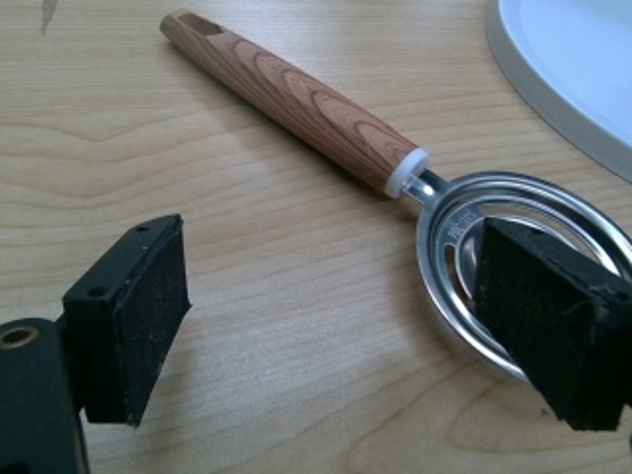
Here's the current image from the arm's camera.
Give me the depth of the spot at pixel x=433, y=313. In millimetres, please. 130mm
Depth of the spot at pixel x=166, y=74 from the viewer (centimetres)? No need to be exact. 17cm
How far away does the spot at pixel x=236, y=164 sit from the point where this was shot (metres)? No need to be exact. 0.15m
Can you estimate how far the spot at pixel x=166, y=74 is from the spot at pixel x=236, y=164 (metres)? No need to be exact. 0.06m
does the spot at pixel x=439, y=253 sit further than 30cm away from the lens No
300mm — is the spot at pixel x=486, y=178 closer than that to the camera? Yes
